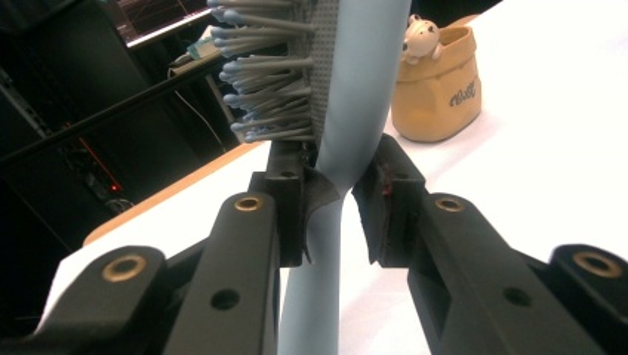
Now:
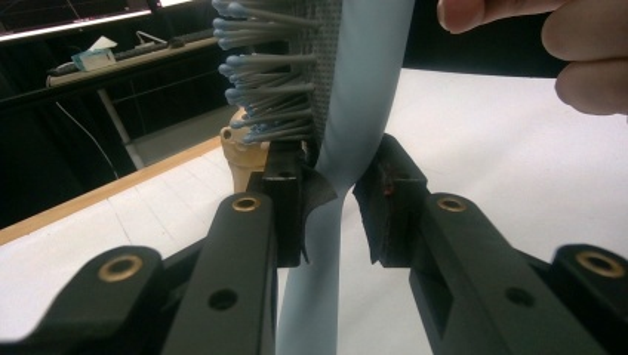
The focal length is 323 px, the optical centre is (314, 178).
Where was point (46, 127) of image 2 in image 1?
[171, 114]
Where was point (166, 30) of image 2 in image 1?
hidden
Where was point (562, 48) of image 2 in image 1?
out of view
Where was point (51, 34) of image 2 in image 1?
[168, 32]
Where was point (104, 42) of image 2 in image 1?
[211, 29]
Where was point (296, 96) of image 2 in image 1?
moved
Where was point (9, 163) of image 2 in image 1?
[147, 147]
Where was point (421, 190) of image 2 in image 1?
on the gripper
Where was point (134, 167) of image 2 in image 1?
[238, 143]
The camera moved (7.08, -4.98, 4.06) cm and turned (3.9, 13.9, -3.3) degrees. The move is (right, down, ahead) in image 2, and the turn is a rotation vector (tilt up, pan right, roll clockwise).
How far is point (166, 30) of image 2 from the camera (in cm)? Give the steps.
In image 1: hidden, so can't triangulate
Depth by eye ≈ 148.3 cm
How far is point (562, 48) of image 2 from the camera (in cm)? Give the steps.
In image 1: out of view, so can't triangulate
Depth by eye ≈ 10.2 cm
